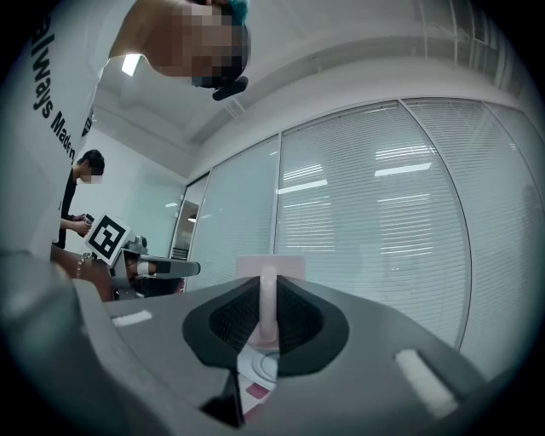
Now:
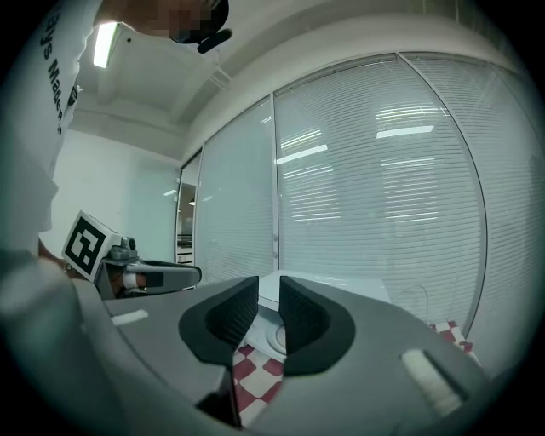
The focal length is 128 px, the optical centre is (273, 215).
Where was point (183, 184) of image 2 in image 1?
[186, 201]
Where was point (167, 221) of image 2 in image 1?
[164, 235]
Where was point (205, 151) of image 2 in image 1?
[212, 175]
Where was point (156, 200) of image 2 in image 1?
[157, 212]
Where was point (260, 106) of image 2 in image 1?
[268, 143]
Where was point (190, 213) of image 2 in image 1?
[188, 228]
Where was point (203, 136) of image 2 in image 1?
[212, 161]
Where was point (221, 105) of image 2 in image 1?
[233, 134]
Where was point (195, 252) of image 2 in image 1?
hidden
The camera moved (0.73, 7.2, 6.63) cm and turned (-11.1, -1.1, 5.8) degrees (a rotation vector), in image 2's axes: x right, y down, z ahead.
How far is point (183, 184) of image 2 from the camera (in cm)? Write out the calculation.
In image 1: (186, 201)
Lens distortion: too large to triangulate
Depth ≈ 220.2 cm
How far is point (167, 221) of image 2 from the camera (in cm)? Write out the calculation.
In image 1: (164, 235)
Lens distortion: too large to triangulate
Depth ≈ 200.8 cm
